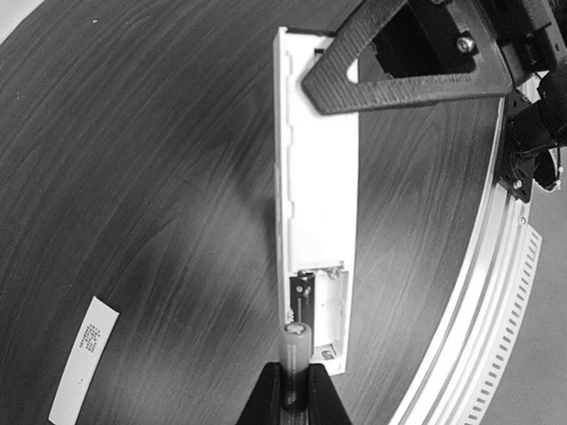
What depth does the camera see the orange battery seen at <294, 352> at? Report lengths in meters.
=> Roughly 0.085m from the viewpoint.
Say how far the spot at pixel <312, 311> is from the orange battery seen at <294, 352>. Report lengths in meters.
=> Estimated: 0.037m.
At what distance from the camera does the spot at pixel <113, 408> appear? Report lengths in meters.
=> It's about 0.202m away.
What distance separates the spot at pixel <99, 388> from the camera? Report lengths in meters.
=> About 0.204m from the camera.
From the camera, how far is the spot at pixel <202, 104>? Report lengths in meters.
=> Close to 0.271m.
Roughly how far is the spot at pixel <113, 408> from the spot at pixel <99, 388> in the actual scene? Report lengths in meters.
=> Around 0.022m, point to point.
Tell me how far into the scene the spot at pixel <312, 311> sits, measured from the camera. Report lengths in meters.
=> Around 0.121m.
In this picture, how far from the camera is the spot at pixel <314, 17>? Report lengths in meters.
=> 0.319m.
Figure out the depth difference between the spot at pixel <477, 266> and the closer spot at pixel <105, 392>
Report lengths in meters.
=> By about 0.082m.
